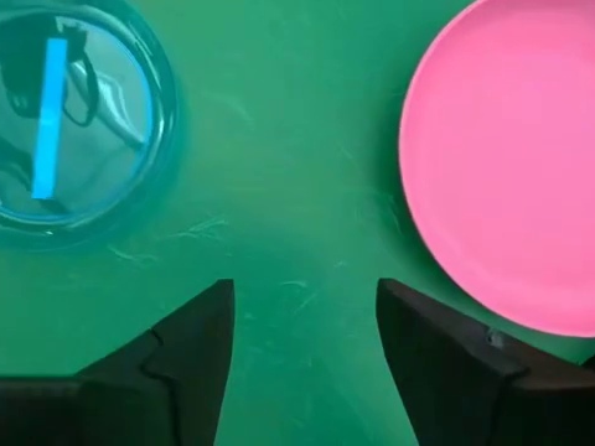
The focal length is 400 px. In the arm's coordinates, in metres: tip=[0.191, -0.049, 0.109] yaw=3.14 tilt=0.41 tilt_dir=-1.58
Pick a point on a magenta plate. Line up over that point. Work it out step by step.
Magenta plate: pixel (543, 162)
Going straight down, the gripper lands at: (284, 268)
Error right in the picture ≈ 0.150 m
Error up in the picture ≈ 0.060 m
Picture right, in the arm's axes = (cos(yaw), sin(yaw)) = (cos(3.14), sin(3.14)) = (-1.000, 0.002)
Picture up, in the arm's axes = (-sin(yaw), cos(yaw)) = (-0.002, -1.000)
Move = error right · picture right + error up · picture up = 0.150 · (-1.000, 0.002) + 0.060 · (-0.002, -1.000) = (-0.150, -0.060) m
New position = tip + move = (0.191, -0.049) + (-0.150, -0.060) = (0.041, -0.109) m
Distance to move = √((-0.150)² + (-0.060)²) = 0.162 m
Lined up already (within 0.02 m)? 0.162 ≥ 0.02, so no
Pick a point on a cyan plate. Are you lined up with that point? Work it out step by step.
Cyan plate: pixel (35, 118)
Going straight down, the gripper lands at: (284, 268)
Error right in the picture ≈ -0.144 m
Error up in the picture ≈ 0.087 m
Picture right, in the arm's axes = (cos(yaw), sin(yaw)) = (cos(3.14), sin(3.14)) = (-1.000, 0.002)
Picture up, in the arm's axes = (-sin(yaw), cos(yaw)) = (-0.002, -1.000)
Move = error right · picture right + error up · picture up = -0.144 · (-1.000, 0.002) + 0.087 · (-0.002, -1.000) = (0.144, -0.087) m
New position = tip + move = (0.191, -0.049) + (0.144, -0.087) = (0.335, -0.136) m
Distance to move = √(0.144² + (-0.087)²) = 0.168 m
Lined up (within 0.02 m)? 0.168 ≥ 0.02, so no
